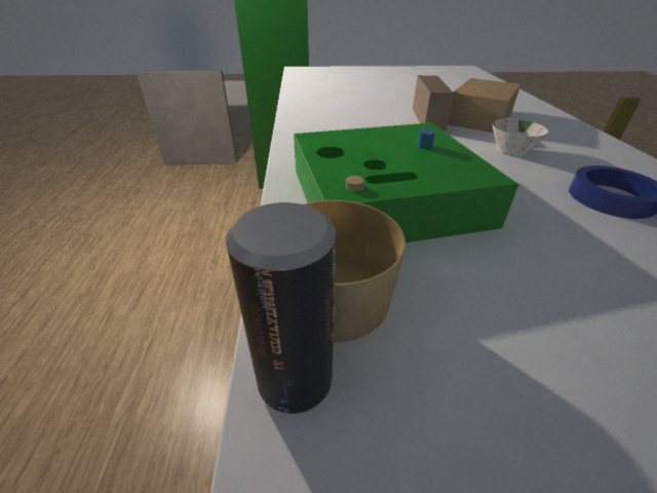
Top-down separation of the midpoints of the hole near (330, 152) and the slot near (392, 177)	9.5 cm
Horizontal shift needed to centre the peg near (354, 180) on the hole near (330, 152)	9.3 cm
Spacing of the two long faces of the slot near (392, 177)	2.0 cm
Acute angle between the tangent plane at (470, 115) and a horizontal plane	90°
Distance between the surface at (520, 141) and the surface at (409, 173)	26.5 cm
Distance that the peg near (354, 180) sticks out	0.8 cm
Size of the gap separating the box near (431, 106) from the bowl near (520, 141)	8.4 cm
